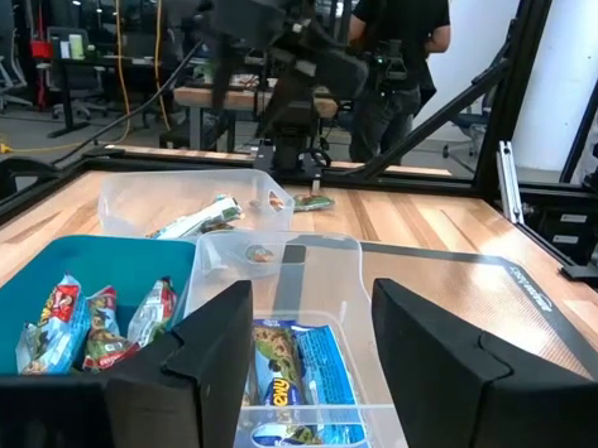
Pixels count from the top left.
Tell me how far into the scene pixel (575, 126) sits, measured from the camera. around 3.27 metres
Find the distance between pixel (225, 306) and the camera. around 0.09 metres
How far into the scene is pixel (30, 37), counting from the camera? around 3.45 metres
